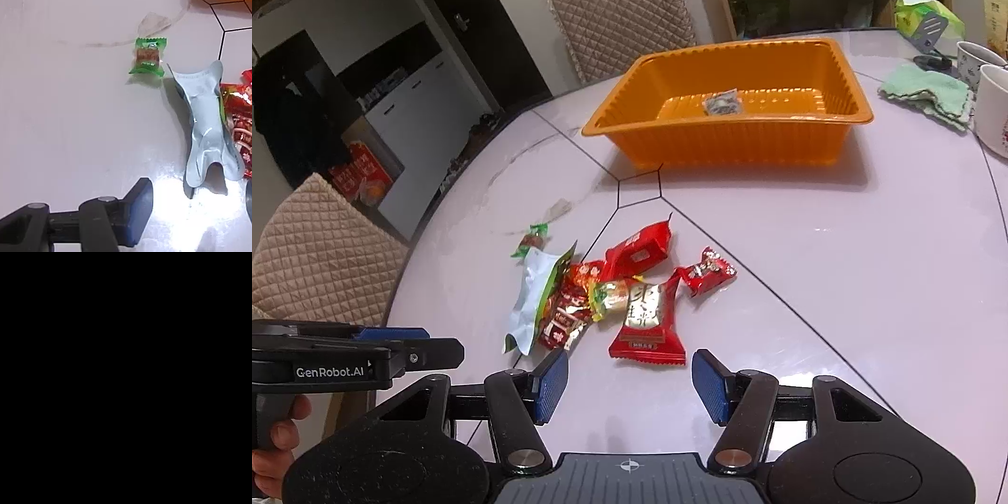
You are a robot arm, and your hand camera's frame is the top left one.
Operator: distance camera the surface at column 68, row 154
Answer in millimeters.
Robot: roughly 263 millimeters
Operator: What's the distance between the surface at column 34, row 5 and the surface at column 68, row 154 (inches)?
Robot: roughly 7.7 inches
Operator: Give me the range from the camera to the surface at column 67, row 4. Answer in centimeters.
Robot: roughly 34.9 centimeters
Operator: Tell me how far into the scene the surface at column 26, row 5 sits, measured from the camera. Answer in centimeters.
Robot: roughly 35.2 centimeters
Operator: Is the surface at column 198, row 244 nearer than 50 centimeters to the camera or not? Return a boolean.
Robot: true
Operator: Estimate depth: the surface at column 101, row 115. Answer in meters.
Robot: roughly 0.278 meters
